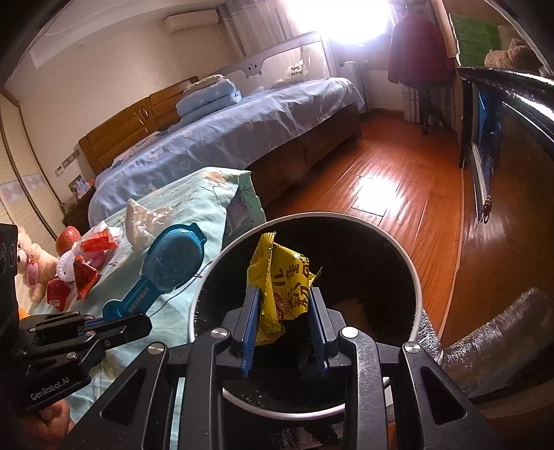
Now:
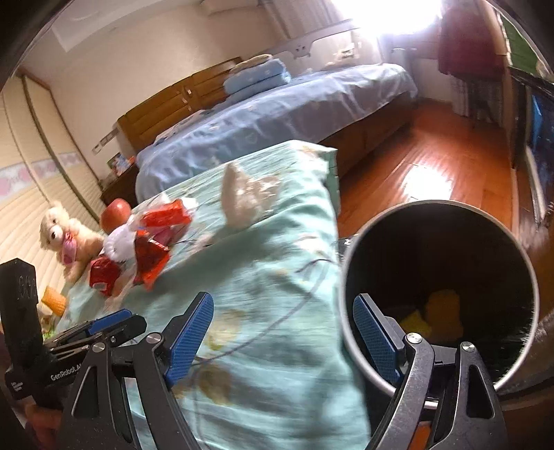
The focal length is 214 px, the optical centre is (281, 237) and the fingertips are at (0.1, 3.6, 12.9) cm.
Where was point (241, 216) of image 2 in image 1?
[138, 243]
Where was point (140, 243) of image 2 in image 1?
[77, 265]
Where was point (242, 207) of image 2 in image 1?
[138, 235]
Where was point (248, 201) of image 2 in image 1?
[141, 231]
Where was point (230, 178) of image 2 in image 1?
[129, 212]
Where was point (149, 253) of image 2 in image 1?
[83, 274]
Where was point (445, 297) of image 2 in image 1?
[349, 306]
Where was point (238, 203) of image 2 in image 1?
[136, 232]
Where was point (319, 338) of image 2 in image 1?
[167, 334]
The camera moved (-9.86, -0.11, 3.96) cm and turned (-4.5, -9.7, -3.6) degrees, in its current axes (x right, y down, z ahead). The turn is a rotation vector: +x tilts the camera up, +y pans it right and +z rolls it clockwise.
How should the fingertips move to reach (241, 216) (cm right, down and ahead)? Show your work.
Same point in image 1: (138, 243)
Lens distortion: too large to triangulate
Depth ≈ 20.8 cm
Right of the camera = (x − centre x) × depth / focal length = (241 − 281) × 20.8 / 214 = -3.9 cm
Down from the camera = (y − centre y) × depth / focal length = (216 − 237) × 20.8 / 214 = -2.0 cm
From the fingertips = (right, down, depth) − fingertips = (-3.9, -2.0, 20.8) − (0.1, 3.6, 12.9) = (-4.0, -5.6, 7.9) cm
Between the fingers? no
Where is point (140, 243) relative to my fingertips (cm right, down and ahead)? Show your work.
Same point in image 1: (77, 265)
Lens distortion: too large to triangulate
Depth ≈ 22.2 cm
Right of the camera ≈ -17.3 cm
Down from the camera ≈ 0.7 cm
From the fingertips = (right, down, depth) − fingertips = (-17.3, 0.7, 22.2) − (0.1, 3.6, 12.9) = (-17.4, -2.9, 9.3) cm
Between the fingers? no
